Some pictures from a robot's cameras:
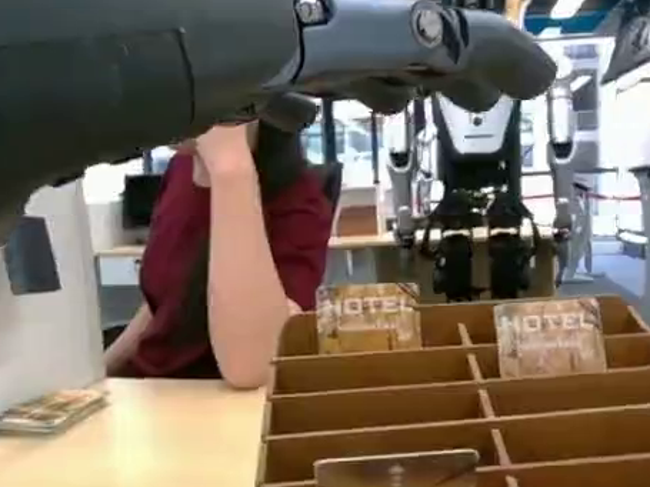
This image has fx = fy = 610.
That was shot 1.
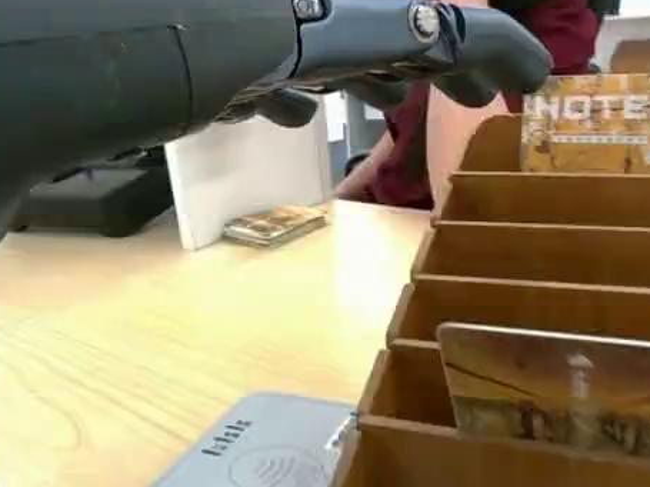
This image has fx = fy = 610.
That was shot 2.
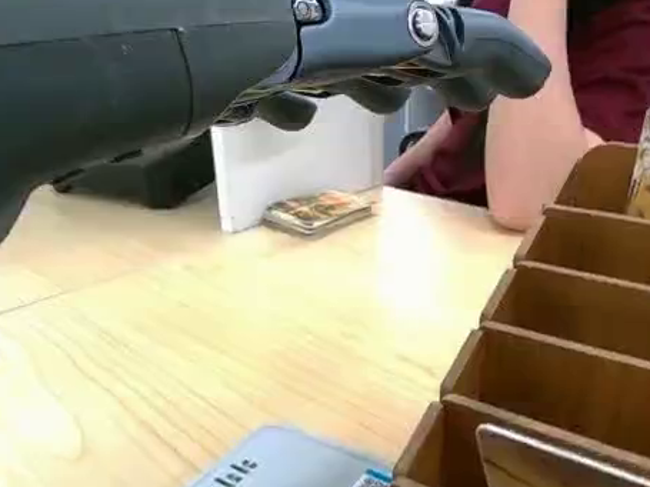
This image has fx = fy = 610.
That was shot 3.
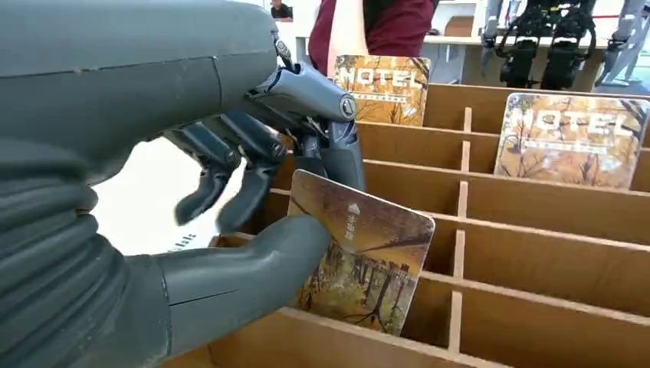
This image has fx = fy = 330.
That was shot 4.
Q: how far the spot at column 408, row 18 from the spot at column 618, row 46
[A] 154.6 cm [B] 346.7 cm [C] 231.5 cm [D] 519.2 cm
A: [A] 154.6 cm
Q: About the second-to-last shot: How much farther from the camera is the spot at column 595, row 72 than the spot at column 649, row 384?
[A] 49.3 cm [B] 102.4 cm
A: [A] 49.3 cm
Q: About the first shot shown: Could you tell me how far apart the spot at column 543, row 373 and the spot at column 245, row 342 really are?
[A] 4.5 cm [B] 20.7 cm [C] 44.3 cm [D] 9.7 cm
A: [C] 44.3 cm
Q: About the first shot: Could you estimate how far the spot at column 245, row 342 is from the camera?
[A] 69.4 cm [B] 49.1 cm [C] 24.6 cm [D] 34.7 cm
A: [A] 69.4 cm
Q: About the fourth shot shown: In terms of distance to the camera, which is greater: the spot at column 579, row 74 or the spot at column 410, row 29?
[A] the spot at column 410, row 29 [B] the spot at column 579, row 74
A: [B] the spot at column 579, row 74
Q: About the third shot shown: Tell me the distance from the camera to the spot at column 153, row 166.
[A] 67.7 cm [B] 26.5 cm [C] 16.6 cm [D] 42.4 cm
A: [A] 67.7 cm
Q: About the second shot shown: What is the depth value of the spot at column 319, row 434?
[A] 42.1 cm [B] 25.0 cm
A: [B] 25.0 cm
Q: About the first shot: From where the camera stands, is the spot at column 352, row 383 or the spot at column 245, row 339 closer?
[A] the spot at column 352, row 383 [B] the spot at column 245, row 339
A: [A] the spot at column 352, row 383
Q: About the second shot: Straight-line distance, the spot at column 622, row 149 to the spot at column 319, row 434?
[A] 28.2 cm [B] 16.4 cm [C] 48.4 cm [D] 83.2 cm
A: [B] 16.4 cm
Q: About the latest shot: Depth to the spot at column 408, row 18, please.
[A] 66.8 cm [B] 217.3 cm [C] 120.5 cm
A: [A] 66.8 cm
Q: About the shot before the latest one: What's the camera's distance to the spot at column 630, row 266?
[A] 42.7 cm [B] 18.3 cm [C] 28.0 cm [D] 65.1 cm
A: [B] 18.3 cm
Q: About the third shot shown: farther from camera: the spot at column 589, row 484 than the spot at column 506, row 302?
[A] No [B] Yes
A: [A] No
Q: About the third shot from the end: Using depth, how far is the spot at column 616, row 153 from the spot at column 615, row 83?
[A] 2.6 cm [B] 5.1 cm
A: [A] 2.6 cm
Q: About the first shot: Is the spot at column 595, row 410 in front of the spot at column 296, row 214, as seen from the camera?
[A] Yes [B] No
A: [A] Yes
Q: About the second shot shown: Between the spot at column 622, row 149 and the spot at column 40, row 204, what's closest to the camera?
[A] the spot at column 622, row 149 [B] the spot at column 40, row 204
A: [A] the spot at column 622, row 149
